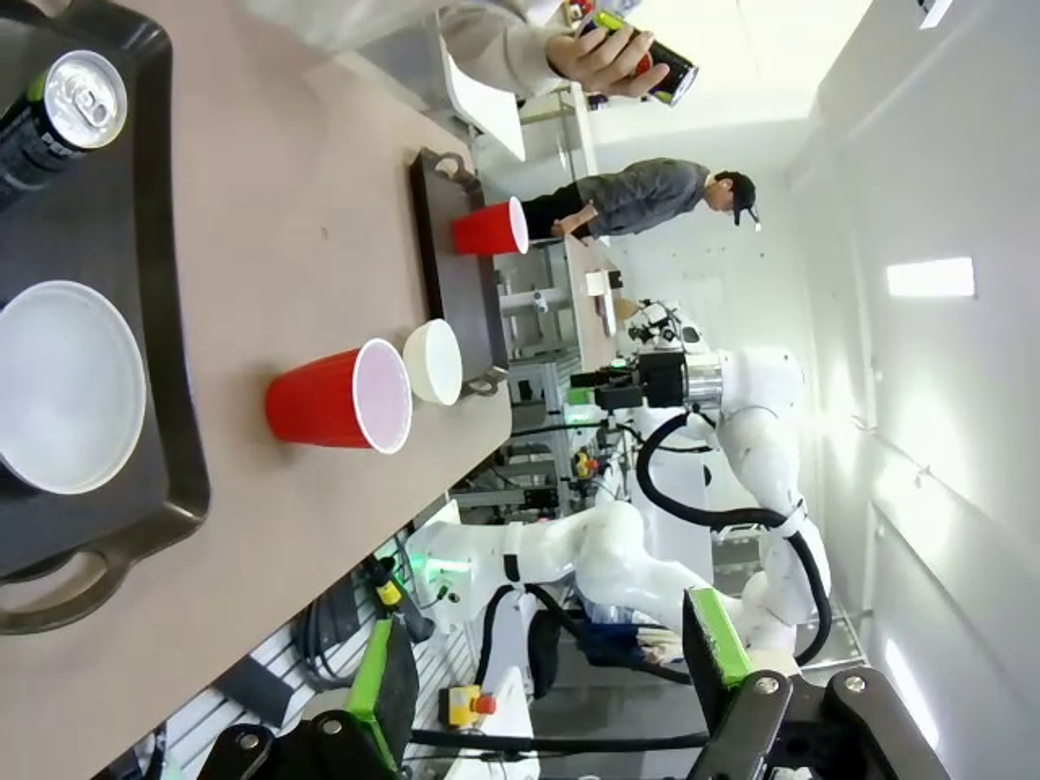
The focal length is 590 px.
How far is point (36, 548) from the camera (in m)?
0.270
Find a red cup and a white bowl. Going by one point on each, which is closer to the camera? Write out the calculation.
Red cup: pixel (337, 389), depth ≈ 45.4 cm
White bowl: pixel (73, 389), depth ≈ 29.4 cm
Comparison: 29.4 < 45.4
Answer: white bowl
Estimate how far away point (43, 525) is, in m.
0.278
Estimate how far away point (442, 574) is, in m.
1.036
